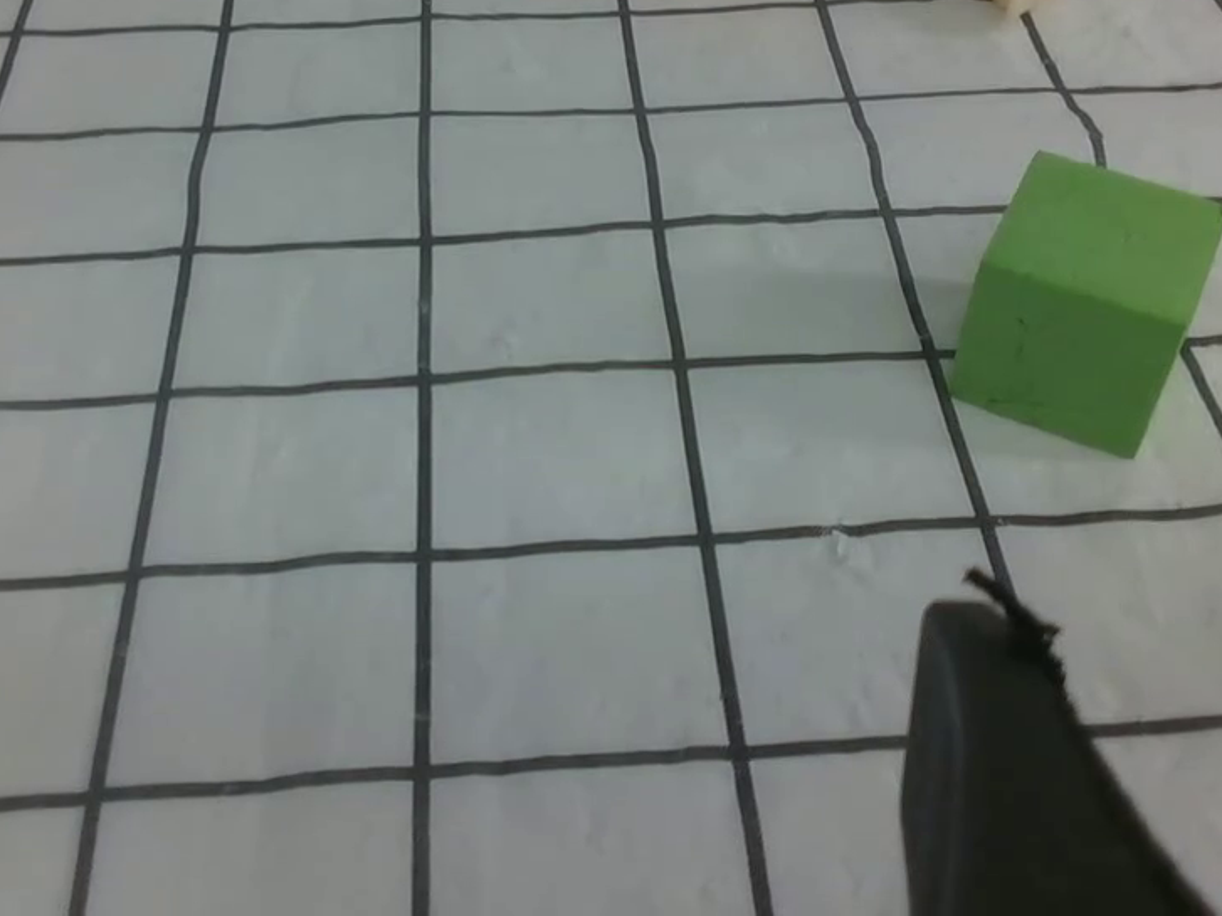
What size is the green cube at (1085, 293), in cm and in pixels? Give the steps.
True size ≈ 4.8 cm
Endpoints: (1038, 427), (1127, 175)
Apparent size = √((1127 - 1038)² + (427 - 175)²) = 267 px
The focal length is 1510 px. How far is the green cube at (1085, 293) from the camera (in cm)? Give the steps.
Distance from the camera = focal length · true size / apparent size = 1510 · 4.8 / 267 = 27.1 cm
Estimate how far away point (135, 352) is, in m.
0.293
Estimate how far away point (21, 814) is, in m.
0.226
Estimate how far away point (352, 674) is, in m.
0.243
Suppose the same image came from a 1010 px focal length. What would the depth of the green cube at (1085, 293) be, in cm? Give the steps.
Distance from the camera = focal length · true size / apparent size = 1010 · 4.8 / 267 = 18.2 cm
